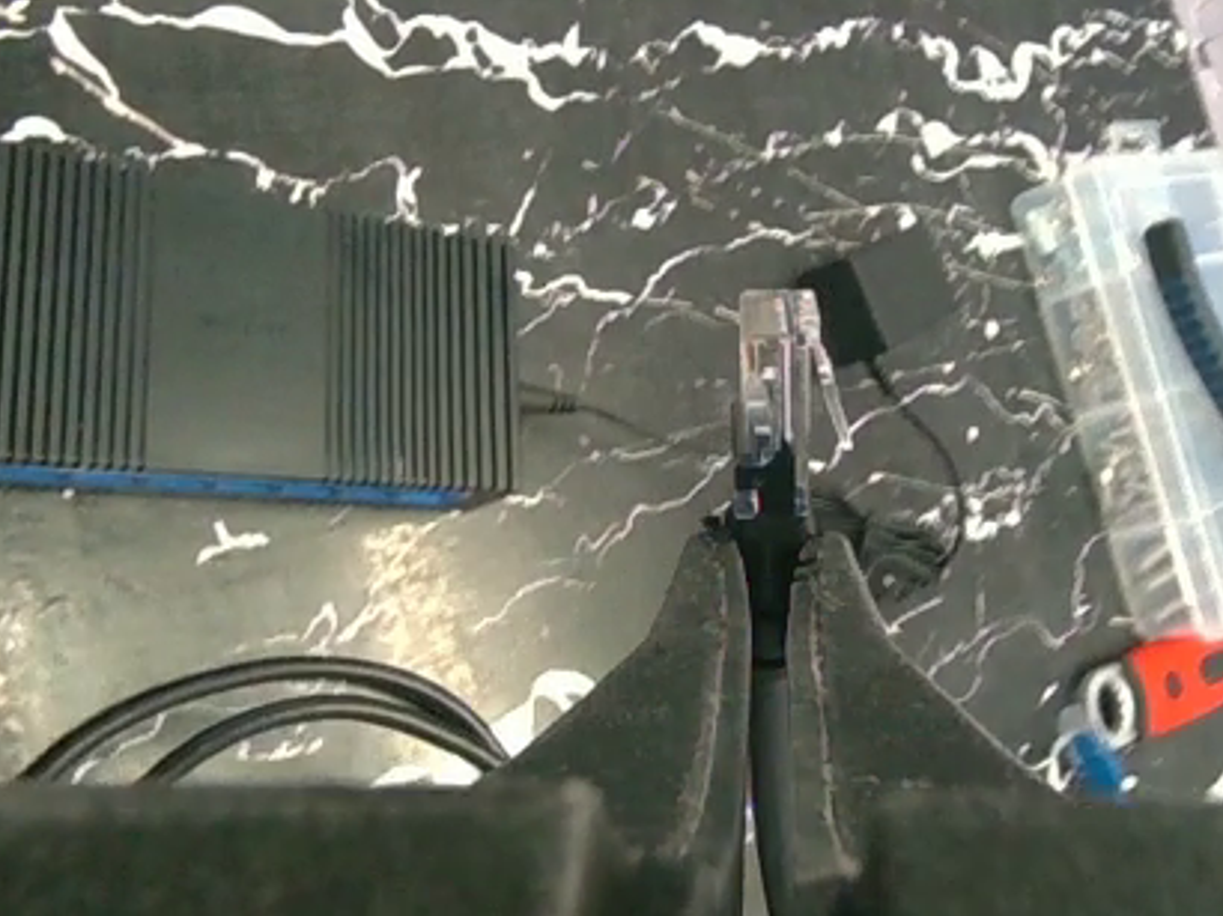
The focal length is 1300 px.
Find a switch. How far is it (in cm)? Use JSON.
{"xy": [165, 356], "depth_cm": 26.9}
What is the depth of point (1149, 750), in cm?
52.8
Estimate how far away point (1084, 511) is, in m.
0.534
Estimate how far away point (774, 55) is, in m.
0.465
